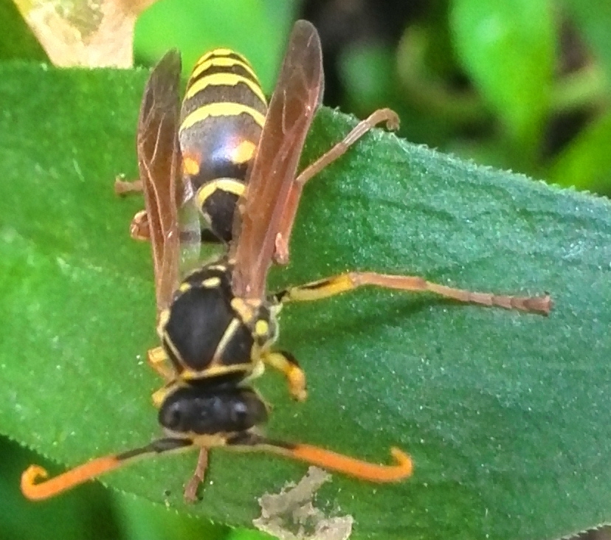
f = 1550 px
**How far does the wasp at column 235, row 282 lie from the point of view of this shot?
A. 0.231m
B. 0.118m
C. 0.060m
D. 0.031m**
C

